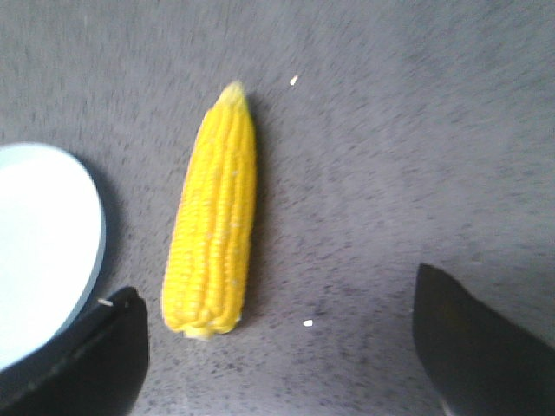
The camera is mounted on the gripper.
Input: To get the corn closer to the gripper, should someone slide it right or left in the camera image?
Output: right
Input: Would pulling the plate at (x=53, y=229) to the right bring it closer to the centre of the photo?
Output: yes
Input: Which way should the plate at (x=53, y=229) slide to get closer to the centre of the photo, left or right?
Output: right
